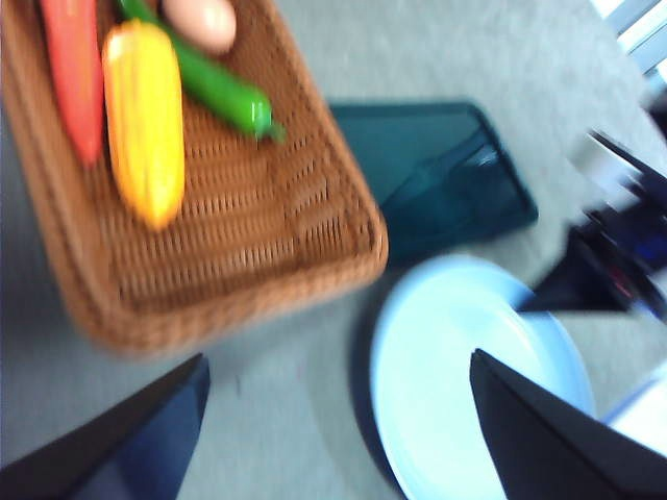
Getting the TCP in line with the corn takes 0.119 m to the left and 0.045 m up.
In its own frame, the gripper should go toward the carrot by 0.165 m to the left and 0.071 m up.
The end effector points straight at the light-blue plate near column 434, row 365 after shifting 0.073 m to the right and 0.147 m down.
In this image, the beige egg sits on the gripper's left.
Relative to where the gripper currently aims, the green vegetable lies 0.089 m to the left and 0.061 m up.
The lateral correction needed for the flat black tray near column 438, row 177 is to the right.
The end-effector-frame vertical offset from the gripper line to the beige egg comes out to 0.109 m up.
